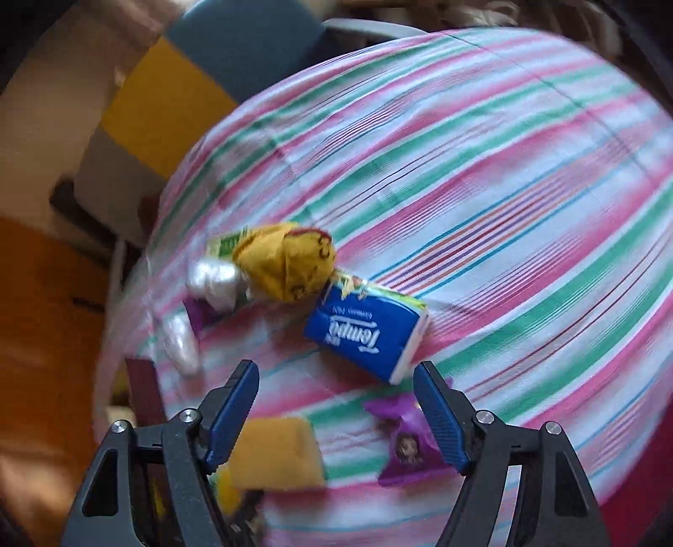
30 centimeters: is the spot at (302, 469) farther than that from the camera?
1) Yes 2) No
2
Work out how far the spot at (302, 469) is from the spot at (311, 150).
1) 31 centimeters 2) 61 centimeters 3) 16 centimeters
1
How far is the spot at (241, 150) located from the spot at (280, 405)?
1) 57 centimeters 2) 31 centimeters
2
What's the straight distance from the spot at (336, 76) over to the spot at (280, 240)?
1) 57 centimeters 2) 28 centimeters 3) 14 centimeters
2
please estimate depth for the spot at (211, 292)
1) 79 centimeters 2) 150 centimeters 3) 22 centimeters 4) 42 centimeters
3
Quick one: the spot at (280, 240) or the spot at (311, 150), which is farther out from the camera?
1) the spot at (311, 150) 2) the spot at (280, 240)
1
